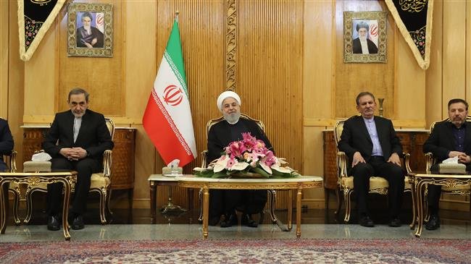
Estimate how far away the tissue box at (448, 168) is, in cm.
482.8
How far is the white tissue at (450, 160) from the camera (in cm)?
512.9
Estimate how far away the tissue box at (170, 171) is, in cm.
571.9
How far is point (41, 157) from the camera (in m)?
4.973
